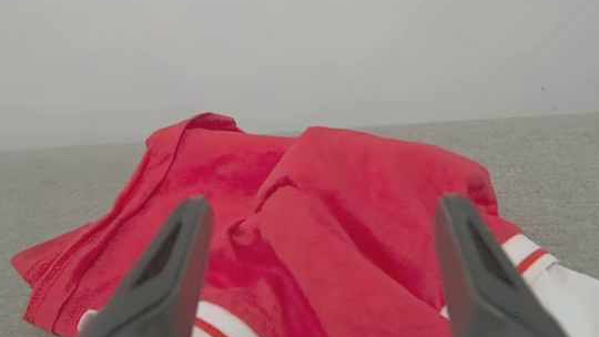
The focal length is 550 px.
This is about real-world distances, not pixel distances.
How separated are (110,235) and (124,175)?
4.90 inches

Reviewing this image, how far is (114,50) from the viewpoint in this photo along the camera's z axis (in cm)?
59.7

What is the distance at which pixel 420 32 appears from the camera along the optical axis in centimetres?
53.8

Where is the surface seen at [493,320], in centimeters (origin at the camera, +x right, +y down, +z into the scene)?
(2.7, 2.1, 7.8)

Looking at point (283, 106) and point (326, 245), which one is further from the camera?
point (283, 106)

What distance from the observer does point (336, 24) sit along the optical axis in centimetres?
54.6

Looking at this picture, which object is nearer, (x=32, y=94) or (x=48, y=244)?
(x=48, y=244)

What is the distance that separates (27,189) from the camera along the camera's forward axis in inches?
17.50

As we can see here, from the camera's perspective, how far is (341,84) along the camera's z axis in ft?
1.90

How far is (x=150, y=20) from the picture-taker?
0.57 m

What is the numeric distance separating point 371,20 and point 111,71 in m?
0.29

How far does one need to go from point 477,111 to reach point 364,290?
0.42m

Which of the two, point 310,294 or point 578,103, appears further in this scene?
point 578,103

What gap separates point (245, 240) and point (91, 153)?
0.30 metres

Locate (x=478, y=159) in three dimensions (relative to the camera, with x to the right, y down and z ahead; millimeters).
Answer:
(117, -6, 362)

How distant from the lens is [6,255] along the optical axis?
0.37 meters

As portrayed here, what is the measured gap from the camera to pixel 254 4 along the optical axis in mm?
547

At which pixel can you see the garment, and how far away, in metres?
[333,274], 0.202 metres
